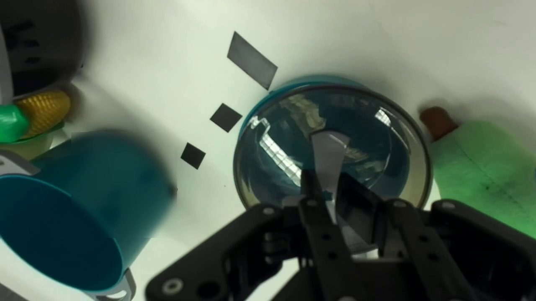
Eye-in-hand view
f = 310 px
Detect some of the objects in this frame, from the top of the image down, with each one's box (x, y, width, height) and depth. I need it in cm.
- black pot: [0, 0, 84, 104]; 19.1 cm
- green plush toy: [420, 107, 116, 131]; 16.7 cm
- light green bowl: [0, 122, 64, 38]; 26.8 cm
- teal pot: [0, 131, 174, 169]; 30.6 cm

